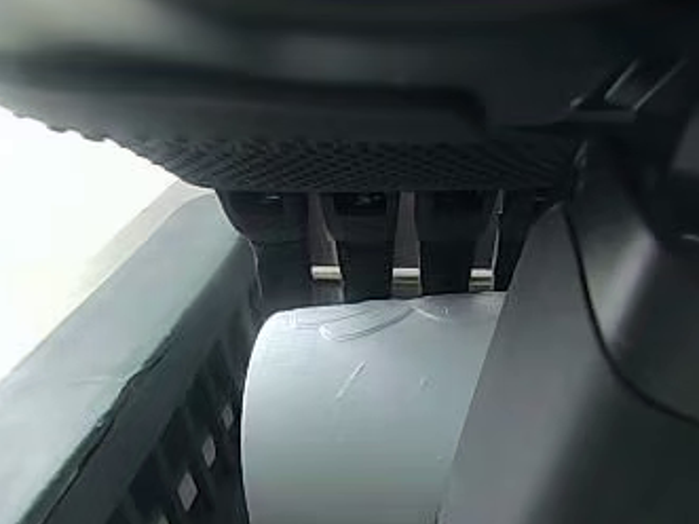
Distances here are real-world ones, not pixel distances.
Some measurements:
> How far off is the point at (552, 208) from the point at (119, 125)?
about 46 millimetres
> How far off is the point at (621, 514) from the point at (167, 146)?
about 61 millimetres
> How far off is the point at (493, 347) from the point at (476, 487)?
about 16 millimetres
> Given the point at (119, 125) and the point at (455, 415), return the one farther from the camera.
the point at (455, 415)
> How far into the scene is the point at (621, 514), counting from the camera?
about 54 millimetres
